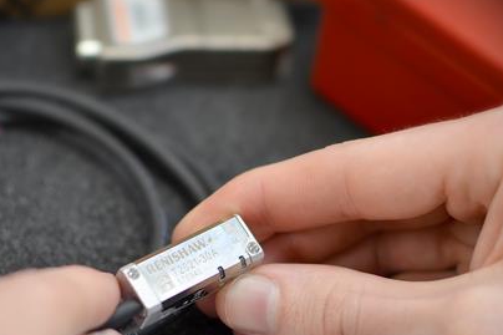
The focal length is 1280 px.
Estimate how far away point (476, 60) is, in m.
0.32
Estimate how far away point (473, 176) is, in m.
0.28
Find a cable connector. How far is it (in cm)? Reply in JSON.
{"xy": [188, 272], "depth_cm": 27.6}
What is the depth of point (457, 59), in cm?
32.3
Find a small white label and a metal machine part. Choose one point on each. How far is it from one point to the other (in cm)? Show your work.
Small white label: pixel (136, 13), depth ≈ 37.7 cm
Metal machine part: pixel (179, 35), depth ≈ 37.2 cm
Gap in the image plane ≈ 1.5 cm
Depth gap = 37.7 − 37.2 = 0.5 cm
Distance = √(gap in the image plane² + depth gap²) = √(1.5² + 0.5²) = 1.6 cm
